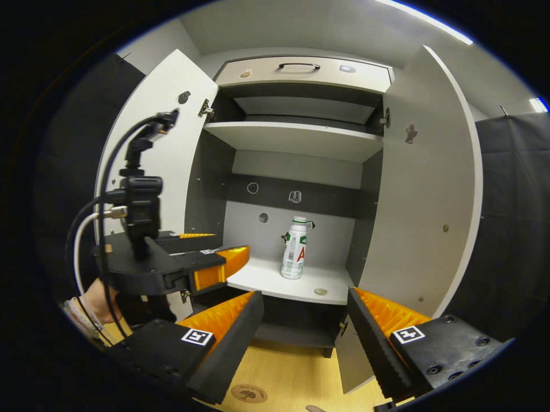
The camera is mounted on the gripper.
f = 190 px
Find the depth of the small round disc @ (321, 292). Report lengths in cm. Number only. 38.9
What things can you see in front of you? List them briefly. Open cabinet, bottle, another gripper, a hand, ceiling lights
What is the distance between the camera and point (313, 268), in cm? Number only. 54.3
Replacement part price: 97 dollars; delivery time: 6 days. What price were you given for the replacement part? 97 dollars
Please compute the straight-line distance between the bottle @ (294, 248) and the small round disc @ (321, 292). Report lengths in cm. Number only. 14.7
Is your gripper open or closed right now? Open
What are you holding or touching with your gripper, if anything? My gripper isn't holding or touching anything.
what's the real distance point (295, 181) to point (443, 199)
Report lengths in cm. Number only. 50.4
